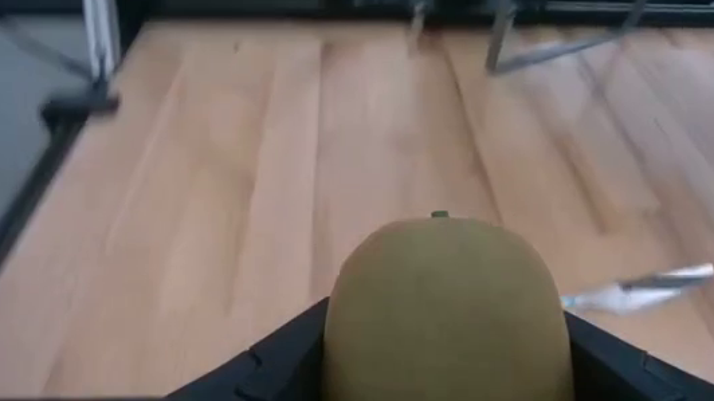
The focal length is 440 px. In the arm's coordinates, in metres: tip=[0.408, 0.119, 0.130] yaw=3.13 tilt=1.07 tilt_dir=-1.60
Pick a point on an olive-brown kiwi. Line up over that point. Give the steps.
Olive-brown kiwi: pixel (447, 346)
Spot straight below the gripper: (443, 314)
Error right in the picture ≈ -0.004 m
Error up in the picture ≈ -0.022 m
Picture right, in the arm's axes = (cos(yaw), sin(yaw)) = (cos(3.13), sin(3.13)) = (-1.000, 0.012)
Picture up, in the arm's axes = (-sin(yaw), cos(yaw)) = (-0.012, -1.000)
Move = error right × picture right + error up × picture up = -0.004 × (-1.000, 0.012) + (-0.022) × (-0.012, -1.000) = (0.004, 0.022) m
Target = tip + move = (0.408, 0.119) + (0.004, 0.022) = (0.412, 0.141) m
Length of the move = √(0.004² + 0.022²) = 0.022 m
Lined up before moving (within 0.02 m)? 0.022 ≥ 0.02, so no
